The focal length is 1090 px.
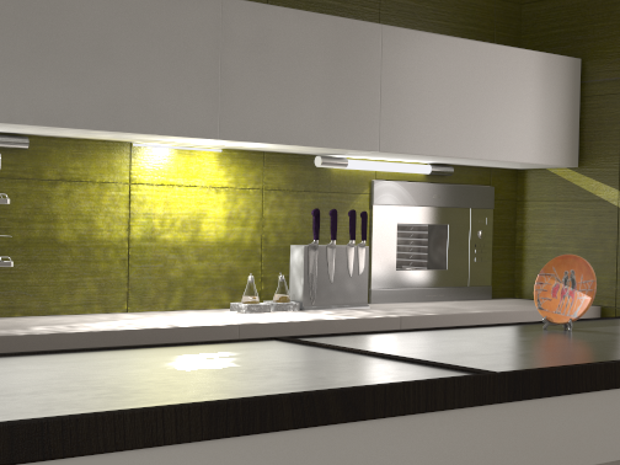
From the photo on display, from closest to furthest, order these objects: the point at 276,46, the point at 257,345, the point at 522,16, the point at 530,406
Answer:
the point at 530,406 < the point at 257,345 < the point at 276,46 < the point at 522,16

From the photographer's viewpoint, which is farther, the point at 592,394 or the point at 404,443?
the point at 592,394

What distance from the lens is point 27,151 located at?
328 centimetres

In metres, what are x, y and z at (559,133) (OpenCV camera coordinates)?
(0.98, -0.39, 4.26)

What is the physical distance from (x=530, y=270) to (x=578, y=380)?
8.38 ft

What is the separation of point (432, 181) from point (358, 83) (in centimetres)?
81

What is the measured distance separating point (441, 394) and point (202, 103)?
5.50 ft

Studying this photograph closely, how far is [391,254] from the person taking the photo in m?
4.17

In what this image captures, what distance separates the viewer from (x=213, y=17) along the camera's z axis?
328 cm

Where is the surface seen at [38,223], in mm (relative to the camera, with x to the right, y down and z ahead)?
(-819, -28, 3304)

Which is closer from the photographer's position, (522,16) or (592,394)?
(592,394)

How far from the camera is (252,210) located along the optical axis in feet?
12.4

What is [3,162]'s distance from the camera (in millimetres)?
3232

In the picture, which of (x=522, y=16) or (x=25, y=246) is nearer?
(x=25, y=246)

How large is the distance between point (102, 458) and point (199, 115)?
1.93 meters

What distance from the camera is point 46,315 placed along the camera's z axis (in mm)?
3325

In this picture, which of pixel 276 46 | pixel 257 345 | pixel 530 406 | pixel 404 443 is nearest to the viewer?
pixel 404 443

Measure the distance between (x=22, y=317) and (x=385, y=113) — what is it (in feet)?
4.49

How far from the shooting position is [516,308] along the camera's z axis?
13.3ft

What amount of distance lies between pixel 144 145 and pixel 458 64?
3.88 feet

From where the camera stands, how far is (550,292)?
2813 mm

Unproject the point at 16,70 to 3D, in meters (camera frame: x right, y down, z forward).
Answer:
(-0.78, -0.43, 2.90)

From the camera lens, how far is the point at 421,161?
13.8 feet
